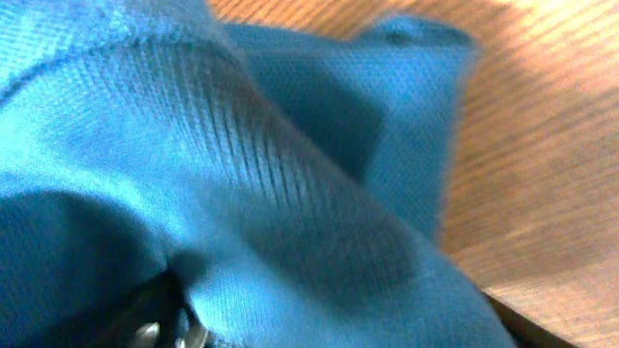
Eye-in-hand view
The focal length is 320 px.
From this vantage point, how far off is the spot at pixel (95, 316) (centimetres)? Digits only. 6.4
How far from the spot at pixel (95, 316) is the spot at pixel (505, 288) (centimetres)? Digits only. 11.0
What's the z-distance of the spot at pixel (505, 288) from the camera (centimetres)? Digits only. 9.6
Checking: how far is the spot at pixel (575, 328) from my camera right now (centimetres)? Digits only. 9.4
